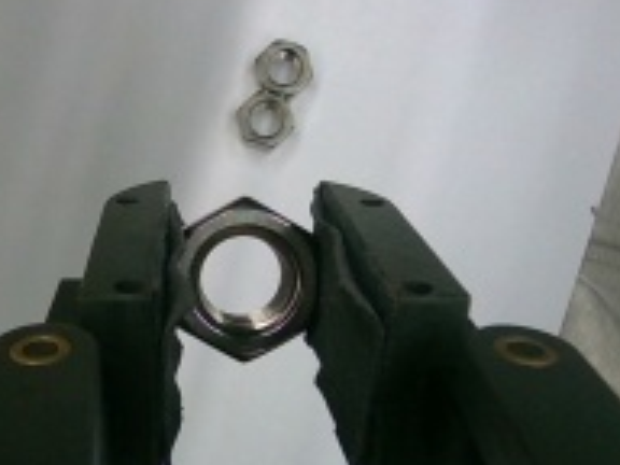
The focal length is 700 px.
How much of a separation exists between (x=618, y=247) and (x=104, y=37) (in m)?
0.226

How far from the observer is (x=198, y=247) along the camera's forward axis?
4.04 inches

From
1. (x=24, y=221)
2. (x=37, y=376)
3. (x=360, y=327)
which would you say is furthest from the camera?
(x=24, y=221)

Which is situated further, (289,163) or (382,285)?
(289,163)

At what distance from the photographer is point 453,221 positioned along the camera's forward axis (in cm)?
29.6

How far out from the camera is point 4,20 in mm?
272

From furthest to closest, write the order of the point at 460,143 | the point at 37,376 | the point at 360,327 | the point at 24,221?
the point at 460,143 → the point at 24,221 → the point at 360,327 → the point at 37,376

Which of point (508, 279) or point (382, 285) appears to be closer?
point (382, 285)

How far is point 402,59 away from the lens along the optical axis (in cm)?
29.6

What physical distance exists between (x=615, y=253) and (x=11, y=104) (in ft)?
0.830

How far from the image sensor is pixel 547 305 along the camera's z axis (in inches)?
11.81

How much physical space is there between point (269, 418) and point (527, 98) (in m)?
0.166

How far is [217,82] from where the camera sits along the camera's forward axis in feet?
0.932

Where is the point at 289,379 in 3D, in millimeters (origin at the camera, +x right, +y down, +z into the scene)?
(-9, 59, 282)

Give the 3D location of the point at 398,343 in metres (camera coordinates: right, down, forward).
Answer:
(0.010, 0.013, 0.083)

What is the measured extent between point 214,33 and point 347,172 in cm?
7.8

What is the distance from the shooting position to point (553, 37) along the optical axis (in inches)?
12.07

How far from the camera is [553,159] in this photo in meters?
0.304

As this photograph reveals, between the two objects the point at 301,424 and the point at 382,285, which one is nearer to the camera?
the point at 382,285

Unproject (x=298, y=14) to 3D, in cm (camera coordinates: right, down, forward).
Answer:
(-0.6, -8.8, 29.0)

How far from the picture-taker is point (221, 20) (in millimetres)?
285

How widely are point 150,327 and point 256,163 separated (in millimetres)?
208
